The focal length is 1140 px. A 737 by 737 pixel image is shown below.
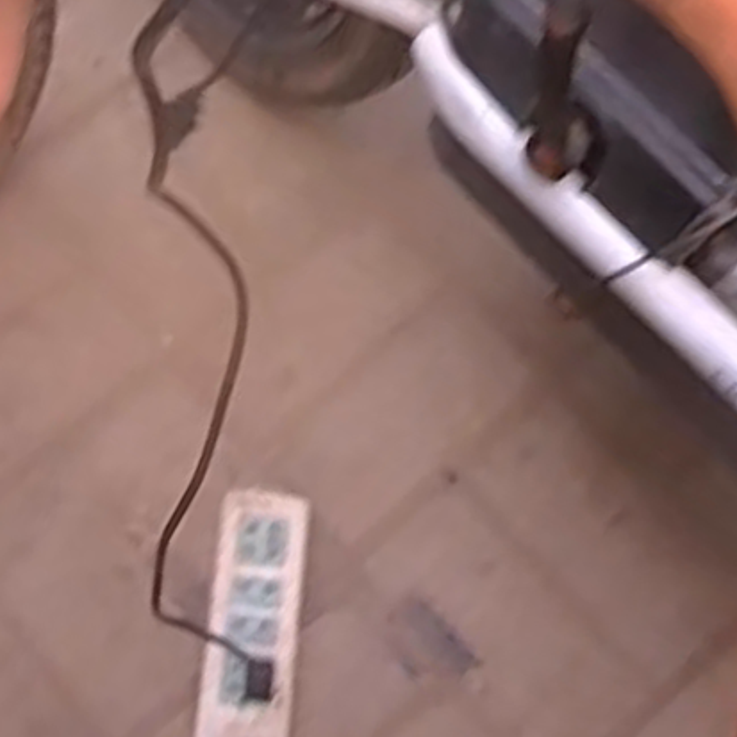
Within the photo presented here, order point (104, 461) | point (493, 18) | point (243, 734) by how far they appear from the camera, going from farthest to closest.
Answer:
point (104, 461) → point (243, 734) → point (493, 18)

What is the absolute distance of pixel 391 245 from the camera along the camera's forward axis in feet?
2.838

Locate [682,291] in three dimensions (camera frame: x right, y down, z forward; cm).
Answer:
(15.1, -3.8, 57.2)

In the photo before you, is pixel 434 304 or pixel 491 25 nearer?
pixel 491 25

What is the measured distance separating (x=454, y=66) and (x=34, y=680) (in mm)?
482

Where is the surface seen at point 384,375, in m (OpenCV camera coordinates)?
(0.010, 0.005, 0.836)

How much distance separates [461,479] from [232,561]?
0.173 metres

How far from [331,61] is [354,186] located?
4.95 inches

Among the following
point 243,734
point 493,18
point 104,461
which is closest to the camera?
point 493,18

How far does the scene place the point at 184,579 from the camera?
2.605 feet

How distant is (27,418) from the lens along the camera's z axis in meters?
0.823

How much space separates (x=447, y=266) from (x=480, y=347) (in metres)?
0.067

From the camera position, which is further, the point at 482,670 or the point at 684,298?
the point at 482,670

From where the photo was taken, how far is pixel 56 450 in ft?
2.688

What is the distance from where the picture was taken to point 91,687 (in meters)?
0.757

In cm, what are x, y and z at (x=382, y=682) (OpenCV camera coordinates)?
(0.8, 20.9, 78.2)

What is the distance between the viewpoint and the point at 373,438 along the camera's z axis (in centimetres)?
82.5

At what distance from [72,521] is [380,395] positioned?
0.239m

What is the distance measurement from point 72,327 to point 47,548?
16.3 centimetres

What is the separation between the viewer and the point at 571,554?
2.655 ft

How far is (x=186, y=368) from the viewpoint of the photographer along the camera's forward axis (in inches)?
32.56

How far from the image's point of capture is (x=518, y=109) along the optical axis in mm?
568
